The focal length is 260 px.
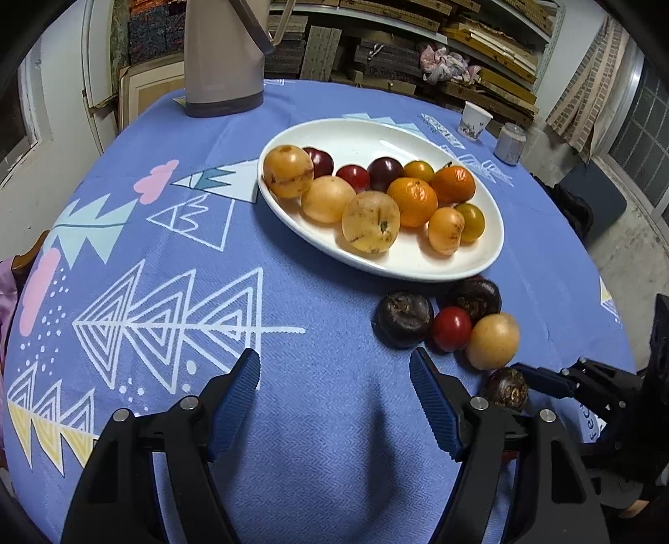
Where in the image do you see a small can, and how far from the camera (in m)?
[509,142], 0.405 m

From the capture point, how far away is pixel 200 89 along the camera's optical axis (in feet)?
0.977

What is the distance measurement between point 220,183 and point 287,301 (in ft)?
0.523

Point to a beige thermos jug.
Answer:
[223, 55]

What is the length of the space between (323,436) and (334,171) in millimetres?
250

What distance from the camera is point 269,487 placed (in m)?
0.107

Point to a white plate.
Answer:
(418,268)

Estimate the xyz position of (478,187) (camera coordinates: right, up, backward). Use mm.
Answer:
(175, 120, -265)

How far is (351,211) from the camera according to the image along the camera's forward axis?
6.96 inches

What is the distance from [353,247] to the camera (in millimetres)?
198

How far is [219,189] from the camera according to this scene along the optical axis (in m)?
0.230

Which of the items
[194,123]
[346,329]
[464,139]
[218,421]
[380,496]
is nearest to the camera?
[218,421]

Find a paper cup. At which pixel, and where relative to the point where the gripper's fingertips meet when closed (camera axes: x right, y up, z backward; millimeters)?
[474,121], offset (315, 404, -303)

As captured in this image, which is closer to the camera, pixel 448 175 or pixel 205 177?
pixel 448 175

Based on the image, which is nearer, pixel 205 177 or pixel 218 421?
pixel 218 421

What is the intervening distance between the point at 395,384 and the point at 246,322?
0.343 ft

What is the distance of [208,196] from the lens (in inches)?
8.72

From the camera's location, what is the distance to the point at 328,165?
0.699 feet

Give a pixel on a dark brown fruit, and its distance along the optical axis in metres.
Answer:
(506, 386), 0.136 metres

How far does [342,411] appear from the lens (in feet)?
0.460

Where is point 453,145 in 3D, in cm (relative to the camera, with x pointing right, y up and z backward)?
(23.4, 27.7, -41.7)

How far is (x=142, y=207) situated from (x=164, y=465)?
23.4 centimetres
